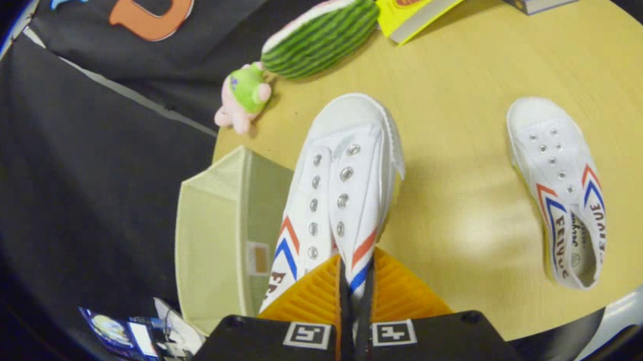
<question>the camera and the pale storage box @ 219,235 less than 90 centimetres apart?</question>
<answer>Yes.</answer>
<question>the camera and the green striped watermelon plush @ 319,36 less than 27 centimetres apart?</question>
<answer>No.</answer>
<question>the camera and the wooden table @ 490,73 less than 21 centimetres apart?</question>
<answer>No.</answer>
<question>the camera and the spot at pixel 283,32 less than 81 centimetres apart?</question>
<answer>Yes.</answer>
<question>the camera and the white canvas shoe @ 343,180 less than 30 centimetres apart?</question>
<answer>Yes.</answer>
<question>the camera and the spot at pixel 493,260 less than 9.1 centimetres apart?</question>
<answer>No.</answer>
